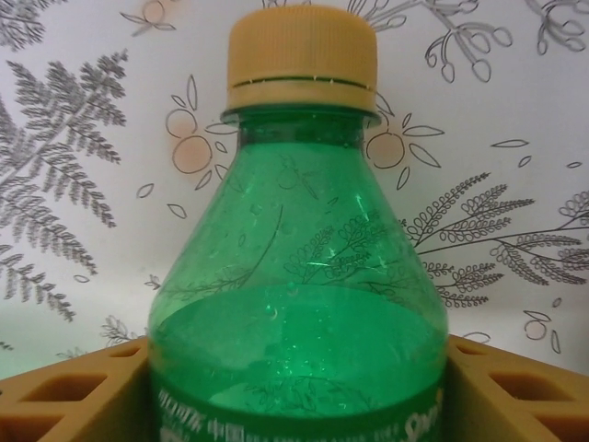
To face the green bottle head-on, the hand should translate 0.0 centimeters to the right and 2.9 centimeters up.
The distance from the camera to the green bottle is 6.1 centimeters.
